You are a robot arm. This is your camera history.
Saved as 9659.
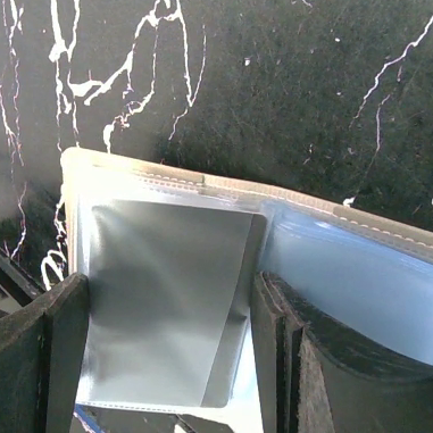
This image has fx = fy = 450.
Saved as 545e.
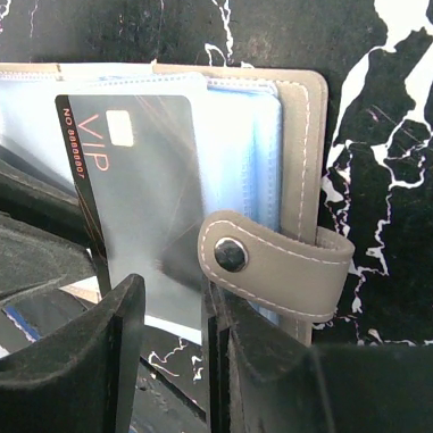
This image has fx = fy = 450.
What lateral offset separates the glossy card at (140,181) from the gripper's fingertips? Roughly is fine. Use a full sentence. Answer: Laterally, the glossy card at (140,181) lies away from the gripper tips by 10mm to the left.
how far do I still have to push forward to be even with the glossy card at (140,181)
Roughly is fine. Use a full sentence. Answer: Along where the gripper points, the separation between its tips and the glossy card at (140,181) is 24mm.
